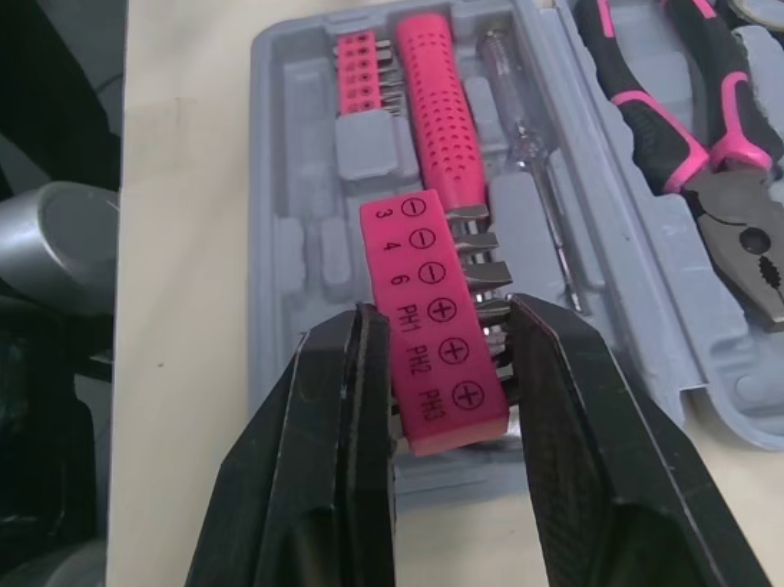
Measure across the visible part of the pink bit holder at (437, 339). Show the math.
Real size ≈ 4.8 cm
Endpoints: (405, 195), (461, 445)
Apparent size = √((461 − 405)² + (445 − 195)²) = 256 px
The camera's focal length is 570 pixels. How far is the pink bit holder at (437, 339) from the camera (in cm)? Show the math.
Distance = focal length × real size ÷ apparent size = 570 × 4.8 ÷ 256 = 10.7 cm
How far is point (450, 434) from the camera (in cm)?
8.8
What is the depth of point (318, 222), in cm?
20.5
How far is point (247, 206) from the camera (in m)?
0.225
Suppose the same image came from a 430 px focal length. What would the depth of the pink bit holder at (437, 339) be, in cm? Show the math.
Distance = focal length × real size ÷ apparent size = 430 × 4.8 ÷ 256 = 8.1 cm
